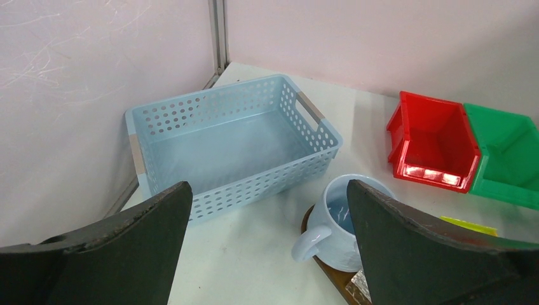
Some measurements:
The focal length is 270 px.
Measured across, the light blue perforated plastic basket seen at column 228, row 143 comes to 0.296 m.
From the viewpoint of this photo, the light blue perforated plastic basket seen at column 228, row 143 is 0.519 m away.
